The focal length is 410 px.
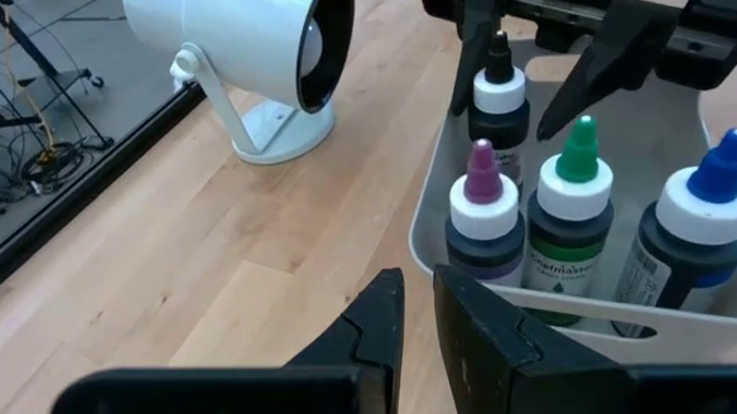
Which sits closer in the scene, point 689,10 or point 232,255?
point 689,10

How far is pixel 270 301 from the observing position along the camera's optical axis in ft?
0.906

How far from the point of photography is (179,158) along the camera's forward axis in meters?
0.420

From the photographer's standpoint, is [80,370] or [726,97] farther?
[726,97]

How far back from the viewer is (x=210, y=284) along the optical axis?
298 mm

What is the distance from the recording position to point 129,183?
1.344ft

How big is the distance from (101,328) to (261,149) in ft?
0.609

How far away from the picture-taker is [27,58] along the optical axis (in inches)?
112.92

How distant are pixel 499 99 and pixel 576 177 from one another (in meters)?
0.076

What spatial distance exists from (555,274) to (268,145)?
0.280 m

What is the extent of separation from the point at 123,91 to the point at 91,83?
1.204ft

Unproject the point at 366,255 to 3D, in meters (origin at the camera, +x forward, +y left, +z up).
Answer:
(0.284, 0.001, -0.034)

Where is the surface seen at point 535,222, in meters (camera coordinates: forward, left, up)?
(0.166, -0.069, -0.006)

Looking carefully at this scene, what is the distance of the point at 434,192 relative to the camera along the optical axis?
208 millimetres

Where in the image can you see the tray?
[437,246]

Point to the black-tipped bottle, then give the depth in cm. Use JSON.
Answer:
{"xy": [500, 94], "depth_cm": 21.2}

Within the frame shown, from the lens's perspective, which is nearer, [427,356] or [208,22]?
[427,356]

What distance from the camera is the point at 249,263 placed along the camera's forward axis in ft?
0.996

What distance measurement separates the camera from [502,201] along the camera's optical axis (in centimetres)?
15.9
